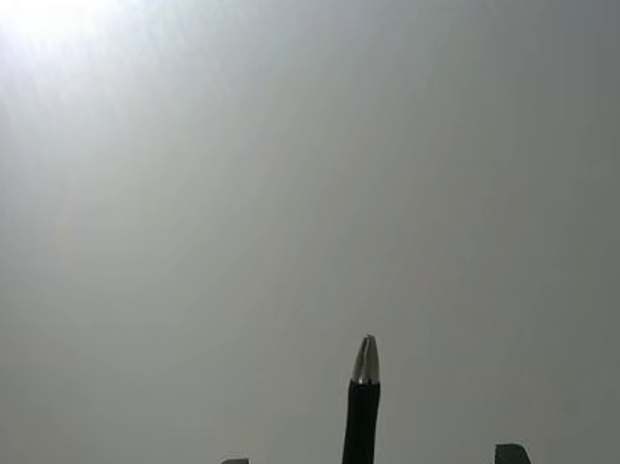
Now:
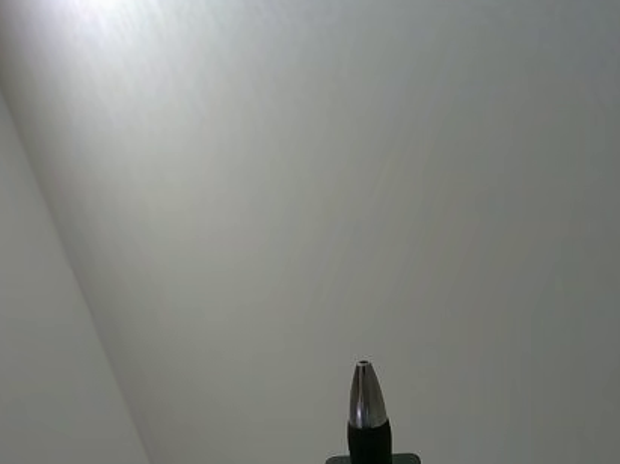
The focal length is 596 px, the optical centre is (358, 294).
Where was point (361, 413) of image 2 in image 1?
[365, 373]
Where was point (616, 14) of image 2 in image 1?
[511, 122]
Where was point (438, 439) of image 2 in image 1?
[325, 451]
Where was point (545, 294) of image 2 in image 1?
[435, 328]
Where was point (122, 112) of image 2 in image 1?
[27, 114]
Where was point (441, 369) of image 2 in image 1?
[336, 388]
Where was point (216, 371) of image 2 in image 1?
[93, 384]
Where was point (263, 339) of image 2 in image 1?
[155, 354]
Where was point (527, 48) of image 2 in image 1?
[441, 134]
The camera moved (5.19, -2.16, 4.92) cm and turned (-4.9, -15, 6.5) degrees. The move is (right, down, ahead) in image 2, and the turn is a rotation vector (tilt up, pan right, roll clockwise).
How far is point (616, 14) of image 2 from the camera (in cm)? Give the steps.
Same point in image 1: (511, 122)
Lens distortion: small
With the camera's turn undone = (511, 122) rotated by (4.9, 15, -6.5) degrees = (674, 14)
Shift in x = 674 - 616 = 58 px
Pixels from centre = 674 - 358 = 316 px
Depth = (focal length * move right - pixels from centre * move ahead) / shift = (596 * 5.19 - 316 * 4.92) / 58 = (3093.24 - 1554.72) / 58 = 1538.52 / 58 = 26.5 cm
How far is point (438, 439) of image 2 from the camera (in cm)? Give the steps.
Same point in image 1: (325, 451)
Lens distortion: small
With the camera's turn undone = (325, 451) rotated by (4.9, 15, -6.5) degrees = (497, 394)
Shift in x = 497 - 438 = 59 px
Pixels from centre = 497 - 358 = 139 px
Depth = (focal length * move right - pixels from centre * move ahead) / shift = (596 * 5.19 - 139 * 4.92) / 59 = (3093.24 - 683.88) / 59 = 2409.36 / 59 = 40.8 cm
